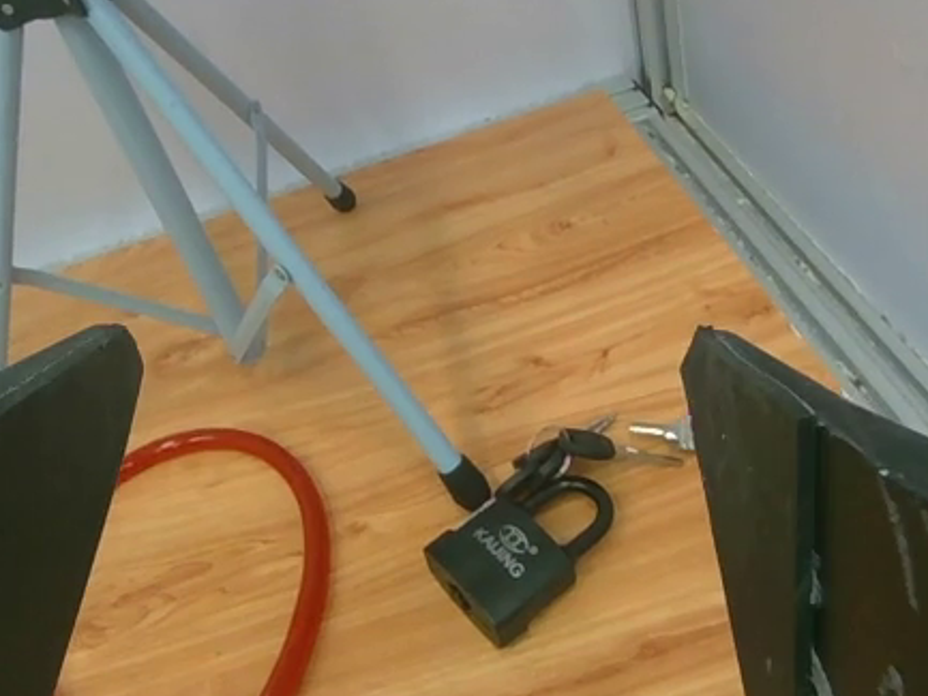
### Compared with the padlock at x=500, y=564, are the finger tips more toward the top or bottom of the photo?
top

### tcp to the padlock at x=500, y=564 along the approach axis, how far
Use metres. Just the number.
0.070

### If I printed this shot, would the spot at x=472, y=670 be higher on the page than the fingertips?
no

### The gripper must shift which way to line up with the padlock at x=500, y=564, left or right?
right

